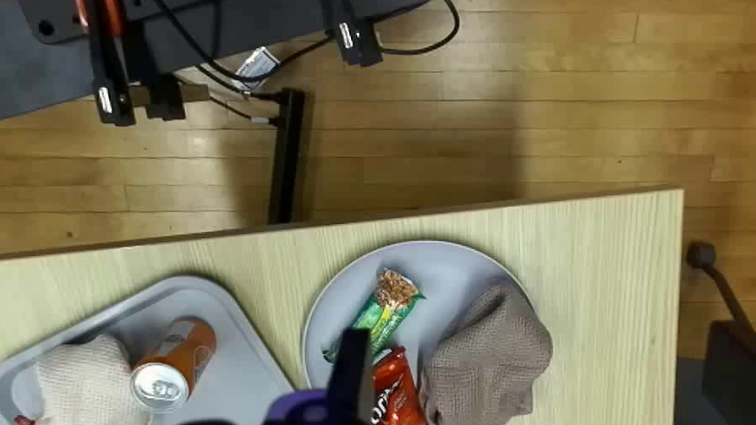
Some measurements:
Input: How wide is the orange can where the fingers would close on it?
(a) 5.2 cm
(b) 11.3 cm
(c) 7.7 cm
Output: a
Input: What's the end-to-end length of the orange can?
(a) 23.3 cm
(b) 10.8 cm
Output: b
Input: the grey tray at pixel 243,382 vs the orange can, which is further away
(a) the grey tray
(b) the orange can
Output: a
